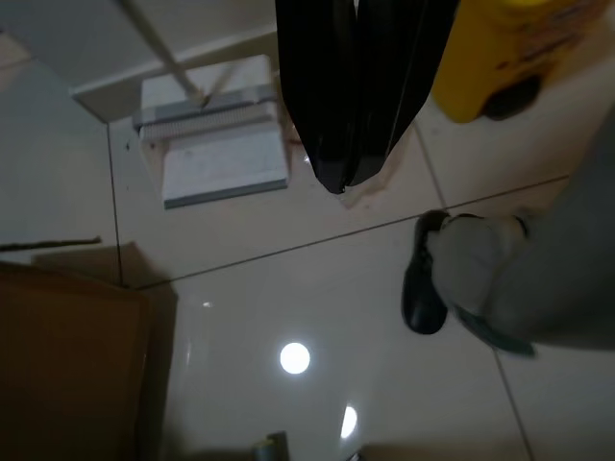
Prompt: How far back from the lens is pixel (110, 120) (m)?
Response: 0.688 m, roughly.

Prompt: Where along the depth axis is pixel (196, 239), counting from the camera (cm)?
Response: 63.4 cm.

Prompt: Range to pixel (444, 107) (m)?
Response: Roughly 0.636 m.

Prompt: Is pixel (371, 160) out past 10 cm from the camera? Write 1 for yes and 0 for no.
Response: 0

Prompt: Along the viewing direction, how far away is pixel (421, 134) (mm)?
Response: Somewhere near 642 mm.

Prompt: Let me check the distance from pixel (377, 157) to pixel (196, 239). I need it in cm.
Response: That's roughly 58.6 cm.

